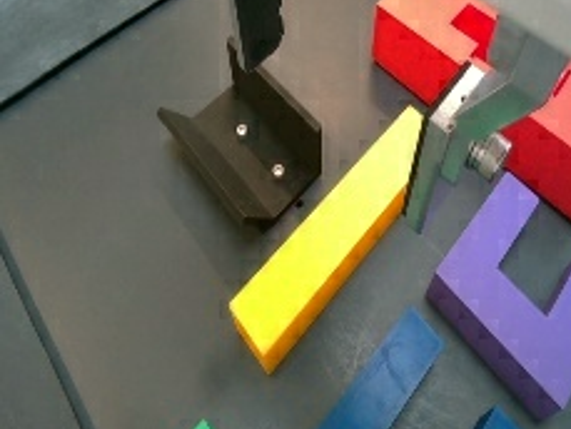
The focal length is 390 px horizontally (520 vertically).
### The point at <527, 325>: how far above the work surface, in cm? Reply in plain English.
It's 3.0 cm up.

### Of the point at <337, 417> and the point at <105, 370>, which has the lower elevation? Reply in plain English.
The point at <105, 370> is lower.

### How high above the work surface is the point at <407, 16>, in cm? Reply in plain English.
Its height is 5.3 cm.

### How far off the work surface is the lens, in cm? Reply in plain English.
The camera is at 28.5 cm.

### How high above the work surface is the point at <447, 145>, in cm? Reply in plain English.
It's 19.4 cm up.

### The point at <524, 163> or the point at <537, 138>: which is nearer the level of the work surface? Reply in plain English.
The point at <524, 163> is lower.

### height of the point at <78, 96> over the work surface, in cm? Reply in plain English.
It's 0.0 cm up.

